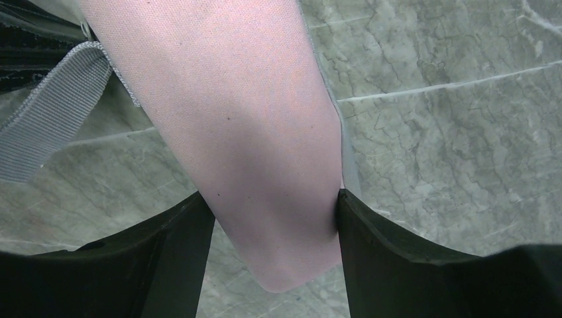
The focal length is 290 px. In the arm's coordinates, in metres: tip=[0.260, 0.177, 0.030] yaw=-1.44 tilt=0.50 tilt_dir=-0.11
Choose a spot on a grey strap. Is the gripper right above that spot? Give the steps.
Grey strap: at (46, 122)
Where the gripper would land: (275, 193)
Gap right in the image ≈ -0.088 m
Gap up in the image ≈ 0.046 m
Image right, in the arm's axes = (cos(yaw), sin(yaw)) = (cos(-1.44), sin(-1.44)) = (0.130, -0.991)
Image up, in the arm's axes = (-sin(yaw), cos(yaw)) = (0.991, 0.130)
Move = gap right · image right + gap up · image up = -0.088 · (0.130, -0.991) + 0.046 · (0.991, 0.130) = (0.034, 0.093) m
Target = tip + move = (0.260, 0.177) + (0.034, 0.093) = (0.294, 0.270) m
Length of the move = √(0.034² + 0.093²) = 0.099 m
Lined up (within 0.02 m)? 0.099 ≥ 0.02, so no
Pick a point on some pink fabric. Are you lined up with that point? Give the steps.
Pink fabric: at (213, 56)
Where the gripper would land: (275, 193)
Gap right in the image ≈ -0.022 m
Gap up in the image ≈ 0.068 m
Image right, in the arm's axes = (cos(yaw), sin(yaw)) = (cos(-1.44), sin(-1.44)) = (0.130, -0.991)
Image up, in the arm's axes = (-sin(yaw), cos(yaw)) = (0.991, 0.130)
Move = gap right · image right + gap up · image up = -0.022 · (0.130, -0.991) + 0.068 · (0.991, 0.130) = (0.065, 0.031) m
Target = tip + move = (0.260, 0.177) + (0.065, 0.031) = (0.325, 0.208) m
Length of the move = √(0.065² + 0.031²) = 0.072 m
Lined up (within 0.02 m)? 0.072 ≥ 0.02, so no
